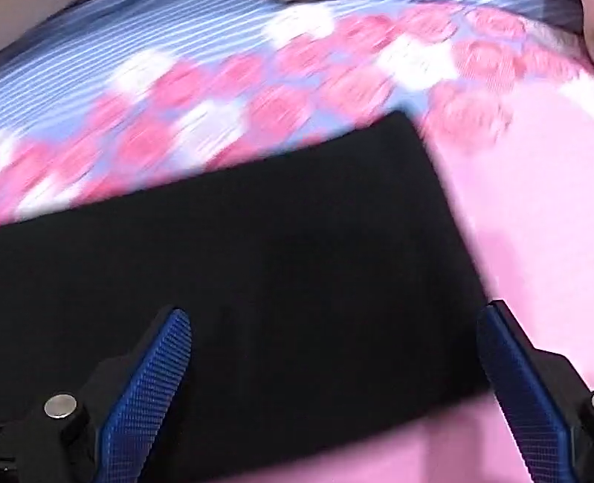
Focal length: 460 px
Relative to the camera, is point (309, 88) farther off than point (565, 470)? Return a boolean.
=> True
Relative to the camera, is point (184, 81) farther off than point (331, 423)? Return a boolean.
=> True
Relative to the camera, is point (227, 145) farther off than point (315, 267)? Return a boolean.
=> True
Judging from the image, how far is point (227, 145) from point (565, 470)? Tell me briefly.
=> It comes to 0.179 metres.
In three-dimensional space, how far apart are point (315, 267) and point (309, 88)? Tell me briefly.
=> Close to 0.099 metres.
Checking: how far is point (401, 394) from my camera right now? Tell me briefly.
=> The camera is 0.133 metres from point (401, 394).
